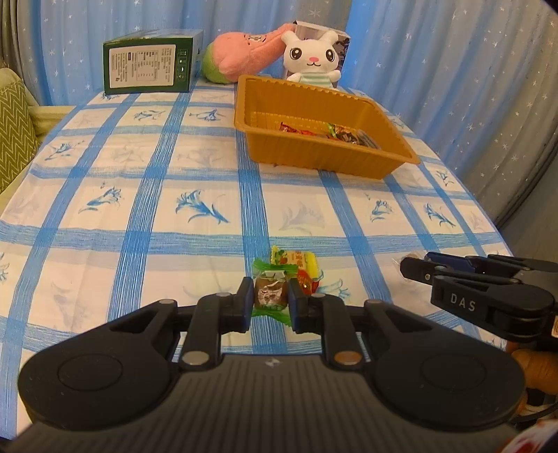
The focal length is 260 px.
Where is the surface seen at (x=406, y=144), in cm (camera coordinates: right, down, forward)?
(21.5, -12.2, 36.6)

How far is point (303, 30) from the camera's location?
491 mm

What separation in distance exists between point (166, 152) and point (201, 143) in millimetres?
56

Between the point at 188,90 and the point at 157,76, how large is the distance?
3.03 inches

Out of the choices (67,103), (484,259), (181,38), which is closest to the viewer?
(484,259)

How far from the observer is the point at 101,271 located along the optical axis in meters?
0.201

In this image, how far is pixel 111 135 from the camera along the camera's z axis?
0.345m

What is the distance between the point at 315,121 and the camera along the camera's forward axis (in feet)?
1.576

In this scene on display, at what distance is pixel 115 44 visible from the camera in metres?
0.377

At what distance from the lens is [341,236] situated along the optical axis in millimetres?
291

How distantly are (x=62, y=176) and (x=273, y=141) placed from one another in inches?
11.60

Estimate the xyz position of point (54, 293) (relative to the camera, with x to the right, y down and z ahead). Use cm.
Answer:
(-20.0, 6.8, 16.9)

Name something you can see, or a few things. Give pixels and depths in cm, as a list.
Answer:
- green-wrapped candy (271, 295): 14.2 cm
- desk (105, 265): 20.6 cm

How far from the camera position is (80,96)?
0.850 metres

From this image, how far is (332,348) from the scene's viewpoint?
2.53 inches

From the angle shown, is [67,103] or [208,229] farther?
[67,103]

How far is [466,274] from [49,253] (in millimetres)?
363

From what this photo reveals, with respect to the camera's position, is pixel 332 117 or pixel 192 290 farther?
pixel 332 117
